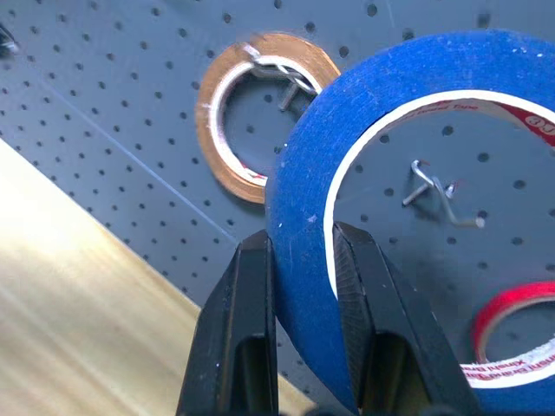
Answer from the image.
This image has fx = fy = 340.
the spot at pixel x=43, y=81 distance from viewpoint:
28.1 cm
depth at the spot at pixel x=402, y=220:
21.6 cm
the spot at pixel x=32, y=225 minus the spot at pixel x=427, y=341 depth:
24.7 cm
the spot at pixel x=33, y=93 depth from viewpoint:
29.2 cm
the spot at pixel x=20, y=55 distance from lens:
27.7 cm
